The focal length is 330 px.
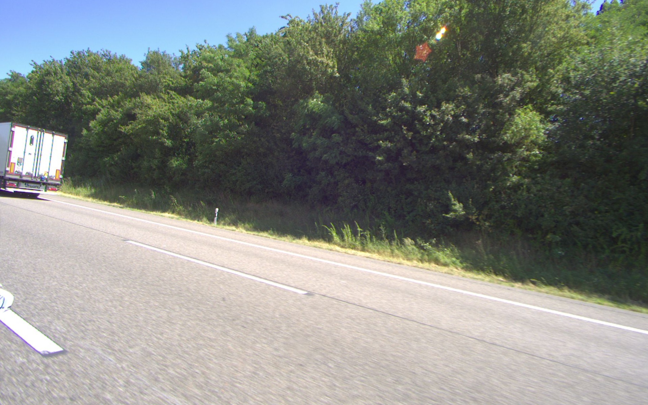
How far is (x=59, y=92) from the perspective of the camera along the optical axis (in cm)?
3835

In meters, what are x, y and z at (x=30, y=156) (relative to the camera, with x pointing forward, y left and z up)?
(18.12, 16.04, 2.90)

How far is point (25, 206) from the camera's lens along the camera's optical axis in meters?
15.4

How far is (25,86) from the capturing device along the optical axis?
164 ft

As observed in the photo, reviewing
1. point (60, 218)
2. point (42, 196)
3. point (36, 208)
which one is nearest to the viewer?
point (60, 218)

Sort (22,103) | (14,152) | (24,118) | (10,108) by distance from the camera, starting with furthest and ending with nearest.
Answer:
(10,108) → (22,103) → (24,118) → (14,152)

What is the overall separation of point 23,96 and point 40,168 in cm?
4236

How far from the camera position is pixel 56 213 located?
14.2m

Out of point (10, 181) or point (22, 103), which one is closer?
point (10, 181)

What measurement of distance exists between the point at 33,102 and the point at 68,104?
439cm

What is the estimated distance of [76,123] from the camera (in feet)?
133

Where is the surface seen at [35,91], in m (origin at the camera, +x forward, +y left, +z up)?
(44.09, 38.37, 15.30)

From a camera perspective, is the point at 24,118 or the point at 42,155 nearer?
the point at 42,155

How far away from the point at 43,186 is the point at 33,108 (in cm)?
2893

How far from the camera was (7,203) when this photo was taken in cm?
1559

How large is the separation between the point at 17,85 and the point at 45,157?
4442cm

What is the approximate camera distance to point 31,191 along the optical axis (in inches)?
812

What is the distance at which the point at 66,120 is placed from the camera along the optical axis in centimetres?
3846

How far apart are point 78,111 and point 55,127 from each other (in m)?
3.01

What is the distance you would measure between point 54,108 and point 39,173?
87.5ft

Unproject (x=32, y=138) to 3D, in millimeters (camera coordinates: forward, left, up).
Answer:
(18154, 15949, 3833)

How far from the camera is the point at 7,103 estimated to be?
49.1m

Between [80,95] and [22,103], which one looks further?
[22,103]
